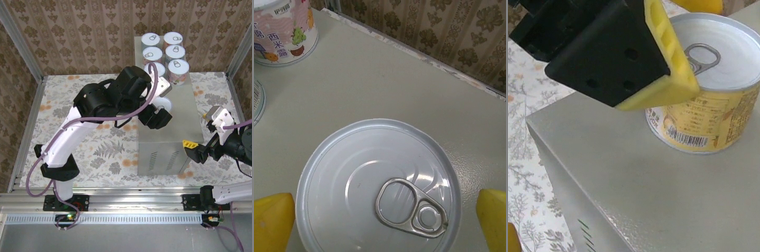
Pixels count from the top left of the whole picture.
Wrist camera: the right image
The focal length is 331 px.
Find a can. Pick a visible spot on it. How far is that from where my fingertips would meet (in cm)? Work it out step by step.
Where the fingertips would meet: at (683, 236), depth ~ 9.3 cm
Can: at (714, 98), depth ~ 18.5 cm
Ahead = object depth - fingertip depth = 18.5 - 9.3 = 9.2 cm
Right of the fingertips ~ 1.9 cm
Down from the fingertips ~ -4.3 cm
Distance = sqrt(ahead**2 + right**2 + down**2) = sqrt(9.2**2 + 1.9**2 + (-4.3)**2) = 10.3 cm
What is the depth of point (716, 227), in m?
0.19
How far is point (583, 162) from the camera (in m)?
0.21
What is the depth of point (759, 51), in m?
0.21
